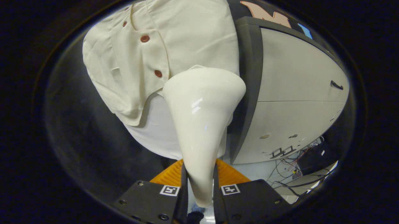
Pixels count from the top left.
* **pixel (179, 164) depth (centimetres):** 11.3
* **pixel (237, 180) depth (centimetres):** 7.2
* **pixel (166, 183) depth (centimetres):** 7.2
* **pixel (162, 183) depth (centimetres):** 7.0
* **real distance pixel (166, 183) to pixel (237, 180) (centimetres):** 6.8
* **pixel (179, 164) ↔ pixel (162, 183) distance (centimetres):** 4.4
